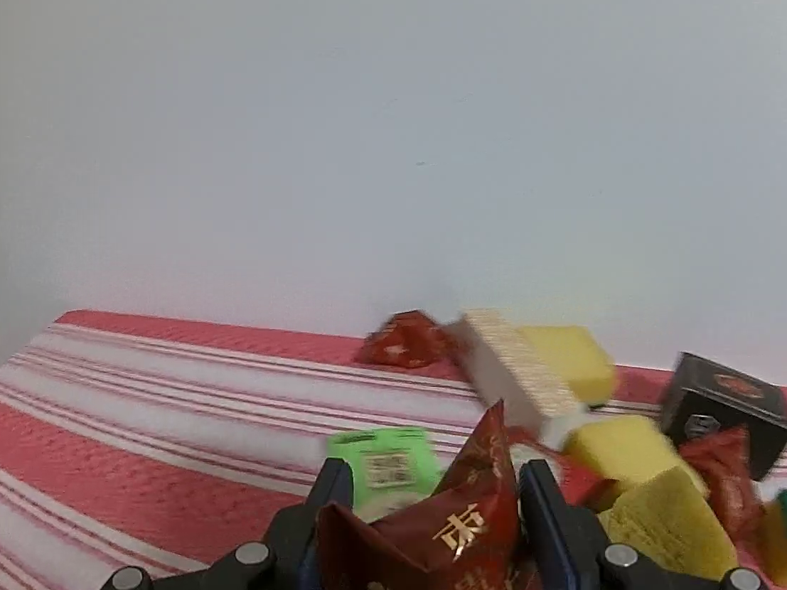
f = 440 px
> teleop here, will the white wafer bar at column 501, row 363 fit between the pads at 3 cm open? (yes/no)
No
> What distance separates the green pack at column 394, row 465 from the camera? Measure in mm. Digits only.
194
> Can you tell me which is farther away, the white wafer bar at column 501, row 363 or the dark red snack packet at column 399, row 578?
white wafer bar
